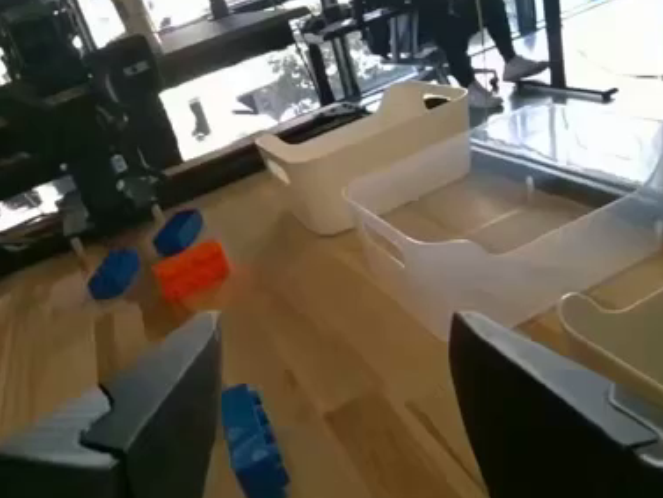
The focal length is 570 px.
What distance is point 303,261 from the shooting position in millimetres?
520

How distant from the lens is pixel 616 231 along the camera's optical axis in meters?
0.373

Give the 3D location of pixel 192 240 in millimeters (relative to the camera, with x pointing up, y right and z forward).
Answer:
(10, -153, 620)

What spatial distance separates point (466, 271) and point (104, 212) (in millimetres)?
512

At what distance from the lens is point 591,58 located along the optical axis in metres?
3.723

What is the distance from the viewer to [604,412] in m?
0.069

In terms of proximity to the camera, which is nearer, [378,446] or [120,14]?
[378,446]

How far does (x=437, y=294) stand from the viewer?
0.358 metres

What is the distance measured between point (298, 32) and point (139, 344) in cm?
88.7

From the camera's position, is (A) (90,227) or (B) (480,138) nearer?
(B) (480,138)

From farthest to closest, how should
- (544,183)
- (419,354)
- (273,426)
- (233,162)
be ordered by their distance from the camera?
1. (233,162)
2. (544,183)
3. (419,354)
4. (273,426)

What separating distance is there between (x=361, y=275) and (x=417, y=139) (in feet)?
0.500

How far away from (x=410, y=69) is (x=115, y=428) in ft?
12.580

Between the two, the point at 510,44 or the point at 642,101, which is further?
the point at 510,44

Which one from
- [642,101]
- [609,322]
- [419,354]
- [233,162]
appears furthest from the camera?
[642,101]

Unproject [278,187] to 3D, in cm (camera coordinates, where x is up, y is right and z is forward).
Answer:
(7.6, -6.6, 69.8)

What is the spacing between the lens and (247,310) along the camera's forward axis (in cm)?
47.1

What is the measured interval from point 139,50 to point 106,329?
27.8 cm

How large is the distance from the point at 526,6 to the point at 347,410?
390.0 cm

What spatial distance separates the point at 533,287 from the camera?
36.4cm

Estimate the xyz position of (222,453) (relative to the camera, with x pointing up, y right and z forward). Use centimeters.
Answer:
(-12.1, -6.5, 33.6)

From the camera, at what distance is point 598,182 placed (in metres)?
0.470

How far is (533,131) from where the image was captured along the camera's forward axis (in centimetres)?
54.2
